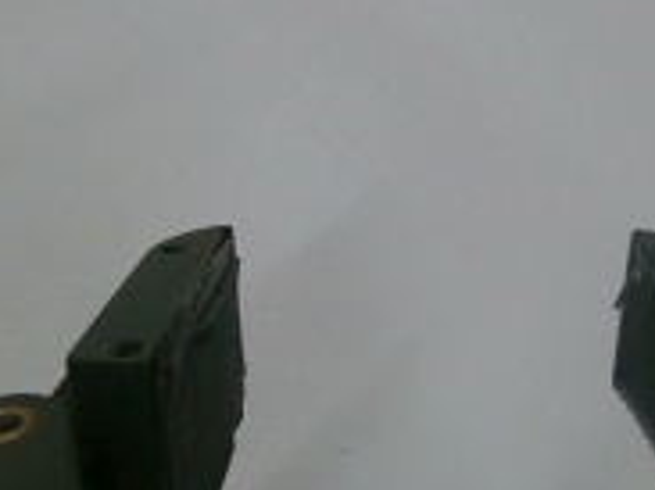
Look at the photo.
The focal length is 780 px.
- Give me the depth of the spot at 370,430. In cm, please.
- The spot at 370,430 sits about 17.0 centimeters away.
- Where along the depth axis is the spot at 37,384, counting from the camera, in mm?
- Around 164 millimeters.
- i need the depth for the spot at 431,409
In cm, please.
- Maybe 17.4 centimeters.
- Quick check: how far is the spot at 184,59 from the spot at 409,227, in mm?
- Around 73 millimeters, point to point.
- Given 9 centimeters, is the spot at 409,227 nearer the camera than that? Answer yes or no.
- no
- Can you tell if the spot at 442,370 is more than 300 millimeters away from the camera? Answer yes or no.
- no
